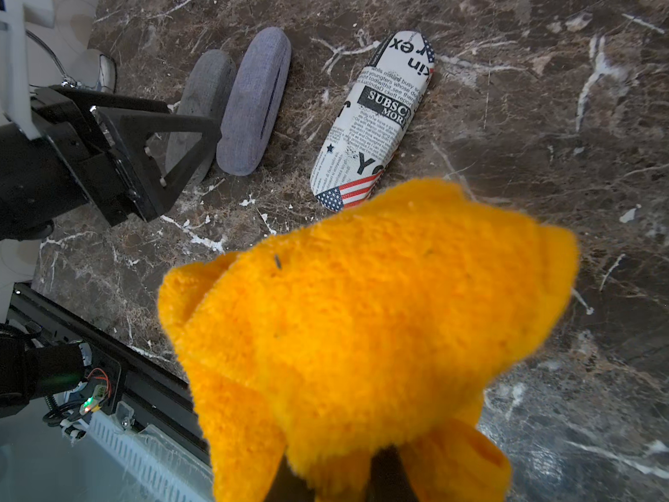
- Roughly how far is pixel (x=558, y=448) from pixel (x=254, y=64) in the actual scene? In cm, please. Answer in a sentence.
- The distance of pixel (x=558, y=448) from pixel (x=254, y=64) is about 42.2 cm.
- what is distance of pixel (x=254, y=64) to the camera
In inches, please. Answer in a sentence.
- From the viewpoint of this photo, pixel (x=254, y=64) is 12.5 in away.
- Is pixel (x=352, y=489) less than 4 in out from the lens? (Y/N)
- Y
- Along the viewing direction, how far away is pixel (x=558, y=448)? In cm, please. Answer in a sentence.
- The camera is separated from pixel (x=558, y=448) by 20.0 cm.
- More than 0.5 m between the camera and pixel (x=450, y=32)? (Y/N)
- N
